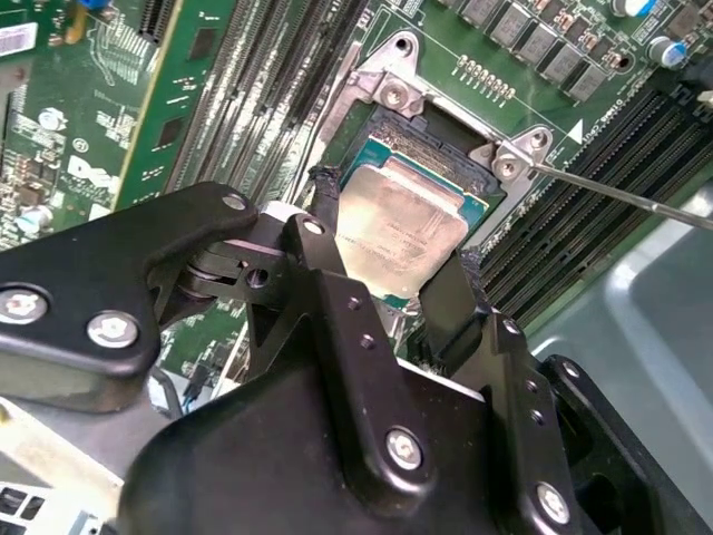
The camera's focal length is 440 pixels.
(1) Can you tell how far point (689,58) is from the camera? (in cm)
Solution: 13.2
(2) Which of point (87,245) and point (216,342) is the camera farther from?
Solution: point (216,342)
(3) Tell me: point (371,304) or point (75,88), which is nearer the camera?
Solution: point (371,304)
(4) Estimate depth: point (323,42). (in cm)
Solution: 13.6
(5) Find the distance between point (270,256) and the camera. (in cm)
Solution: 10.3
